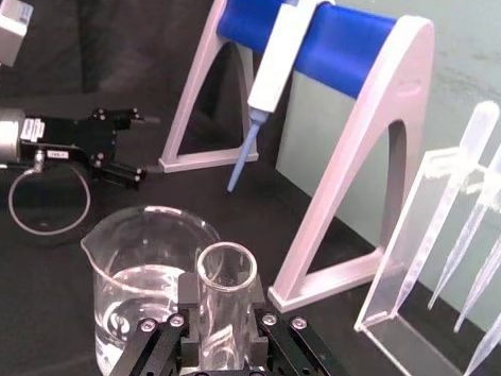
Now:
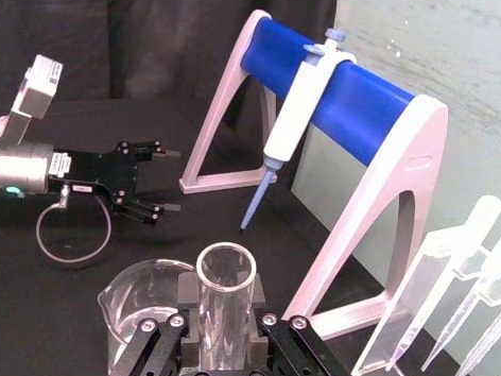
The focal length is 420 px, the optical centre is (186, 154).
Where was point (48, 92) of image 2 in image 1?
[18, 32]
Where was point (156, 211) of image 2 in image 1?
[138, 174]
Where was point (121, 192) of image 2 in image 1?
[100, 155]
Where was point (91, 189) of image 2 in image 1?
[68, 155]
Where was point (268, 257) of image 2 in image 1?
[255, 227]
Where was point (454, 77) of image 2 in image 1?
hidden
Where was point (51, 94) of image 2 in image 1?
[21, 34]
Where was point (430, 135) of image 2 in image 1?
[417, 56]
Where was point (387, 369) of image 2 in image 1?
[391, 318]
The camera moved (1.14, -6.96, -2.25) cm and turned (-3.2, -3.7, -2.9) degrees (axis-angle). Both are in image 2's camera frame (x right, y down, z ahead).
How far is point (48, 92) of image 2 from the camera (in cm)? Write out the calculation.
Same point in image 1: (18, 32)
Lens distortion: small
Corrected for the turn = (18, 32) rotated by (3.2, 3.7, 2.9) degrees = (53, 2)
Disparity in y = 2 - 92 = -90 px
Pixels from centre = 2 - 154 = -152 px
Depth = (focal length * move down - pixels from centre * move ahead) / disparity = (420 * (-6.96) - (-152) * (-2.25)) / (-90) = (-2923.2 - 342) / (-90) = -3265.2 / (-90) = 36.3 cm
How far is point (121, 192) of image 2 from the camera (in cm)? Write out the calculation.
Same point in image 1: (100, 155)
Lens distortion: small
Corrected for the turn = (100, 155) rotated by (3.2, 3.7, 2.9) degrees = (128, 128)
Disparity in y = 128 - 192 = -64 px
Pixels from centre = 128 - 154 = -26 px
Depth = (focal length * move down - pixels from centre * move ahead) / disparity = (420 * (-6.96) - (-26) * (-2.25)) / (-64) = (-2923.2 - 58.5) / (-64) = -2981.7 / (-64) = 46.6 cm
